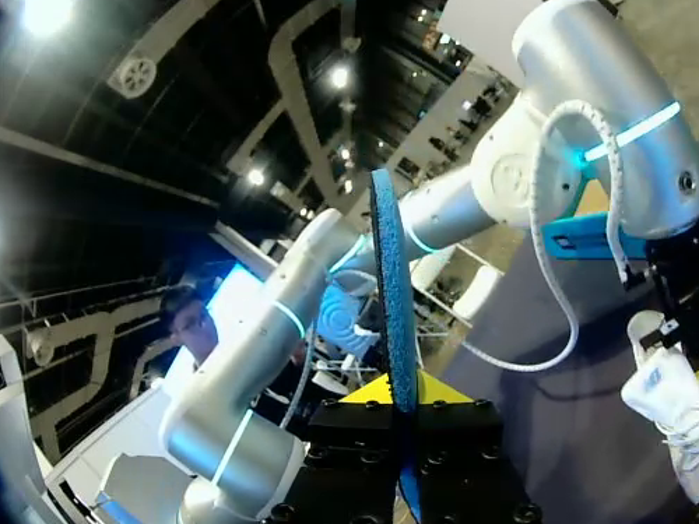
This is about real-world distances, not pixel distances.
need distance pixel (308, 83) to pixel (171, 147) 3.39 m
From the camera, how far is pixel (308, 83)? 5.91 m
How much more distant from the viewpoint is pixel (410, 77) than pixel (171, 147)? 1.98 m
Out of pixel (547, 390) and pixel (372, 159), which one is the farther away? pixel (372, 159)
Can you tell if pixel (441, 132) is more than 4.6 m away from the camera? yes
Pixel (441, 132) from pixel (410, 77), distance? 1.74 m
